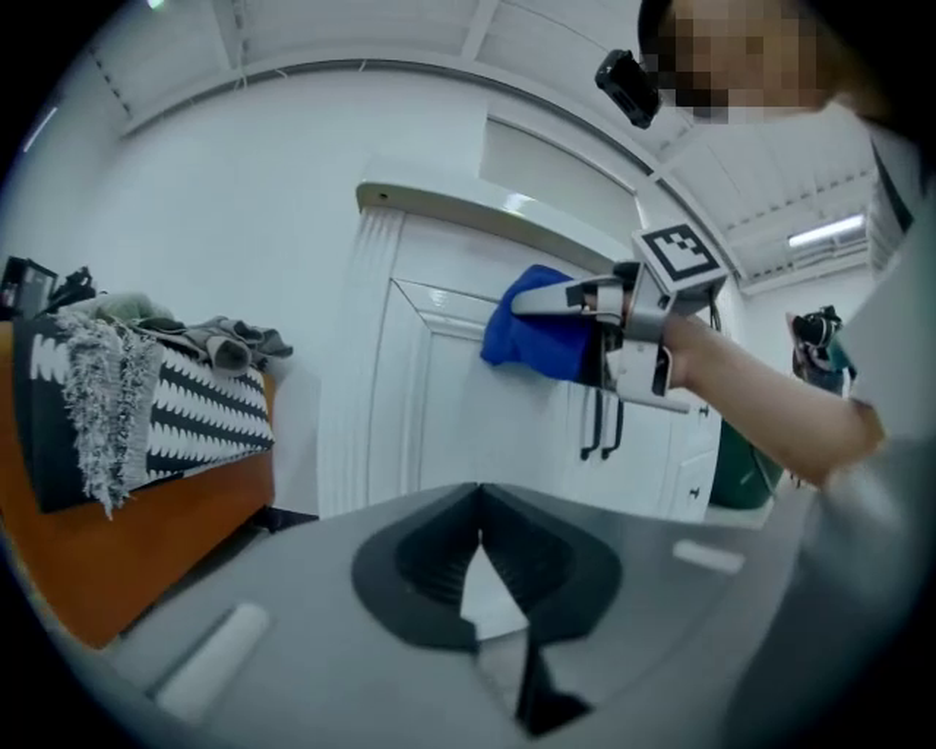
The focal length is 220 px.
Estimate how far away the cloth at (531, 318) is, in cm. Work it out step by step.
Actual size ≈ 9.4 cm
Edge pixels: (496, 310), (590, 333)
Size in pixels = √((590 − 496)² + (333 − 310)²) = 97 px
Depth = focal length × actual size / size in pixels = 220 × 9.4 / 97 = 21.3 cm
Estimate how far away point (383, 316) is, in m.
0.209
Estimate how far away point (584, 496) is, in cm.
27.3
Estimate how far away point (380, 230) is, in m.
0.209
